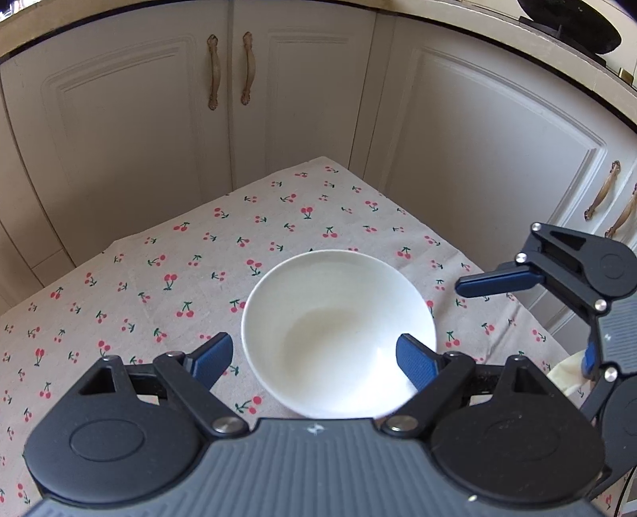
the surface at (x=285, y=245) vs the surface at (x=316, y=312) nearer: The surface at (x=316, y=312)
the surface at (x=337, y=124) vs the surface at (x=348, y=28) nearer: The surface at (x=348, y=28)
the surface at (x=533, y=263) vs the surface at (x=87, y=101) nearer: The surface at (x=533, y=263)
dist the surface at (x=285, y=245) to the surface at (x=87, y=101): 0.379 m
